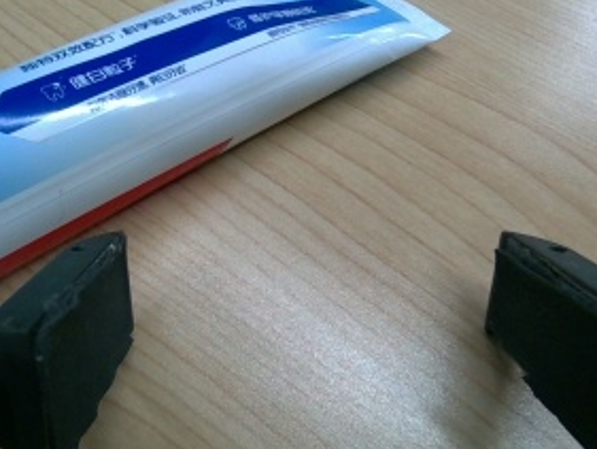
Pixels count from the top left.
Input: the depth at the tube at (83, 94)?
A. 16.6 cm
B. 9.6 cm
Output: B
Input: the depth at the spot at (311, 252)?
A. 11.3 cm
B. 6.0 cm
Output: A
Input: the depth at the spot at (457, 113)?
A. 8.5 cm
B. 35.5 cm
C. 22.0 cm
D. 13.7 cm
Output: D
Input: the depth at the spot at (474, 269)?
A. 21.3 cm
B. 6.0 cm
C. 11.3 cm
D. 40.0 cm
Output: C
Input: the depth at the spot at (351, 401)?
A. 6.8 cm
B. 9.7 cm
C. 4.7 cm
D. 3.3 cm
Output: B
